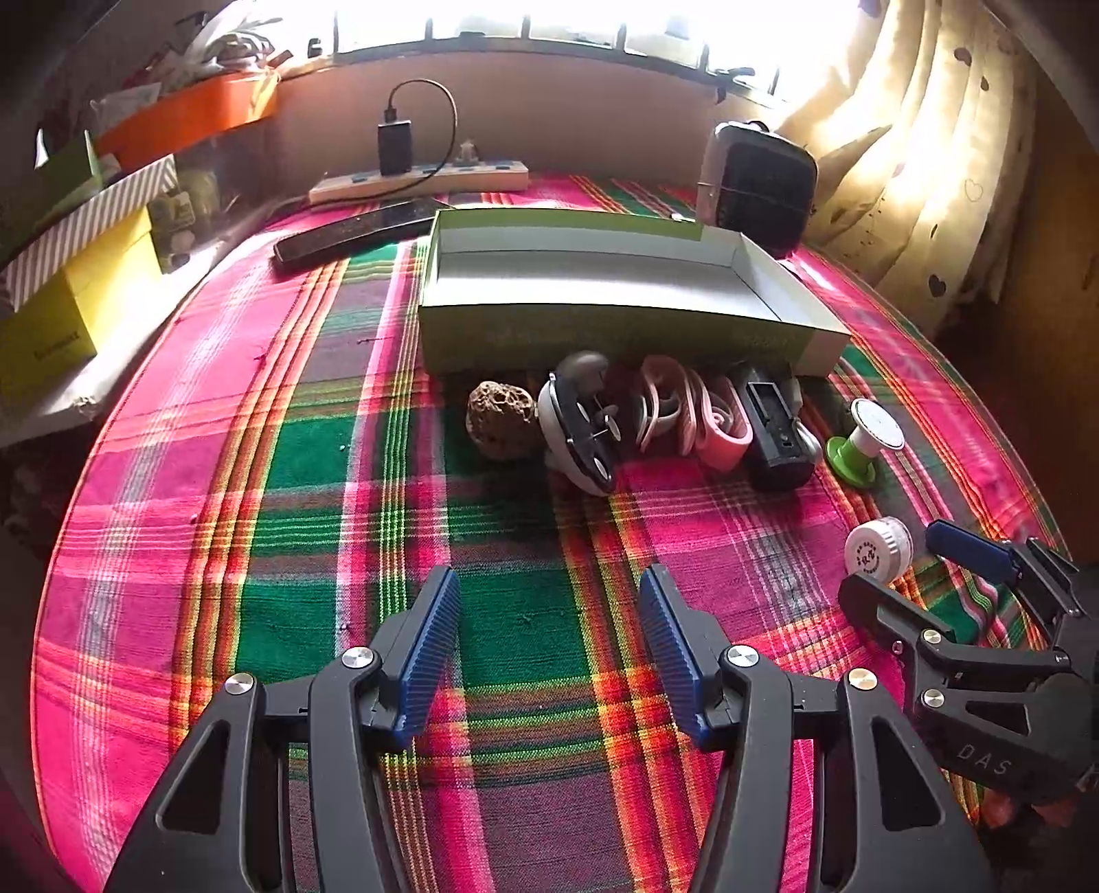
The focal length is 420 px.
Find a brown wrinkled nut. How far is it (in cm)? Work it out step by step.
Position in the image: (501, 413)
Edge pixels: (494, 382), (510, 460)
Size in the image = √((510 - 494)² + (460 - 382)²) = 80 px
Real size ≈ 2.9 cm
Distance = focal length · real size / size in the image = 420 · 2.9 / 80 = 15.2 cm
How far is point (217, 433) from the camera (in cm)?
15.5
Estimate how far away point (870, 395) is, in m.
0.226
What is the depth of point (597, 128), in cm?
47.9
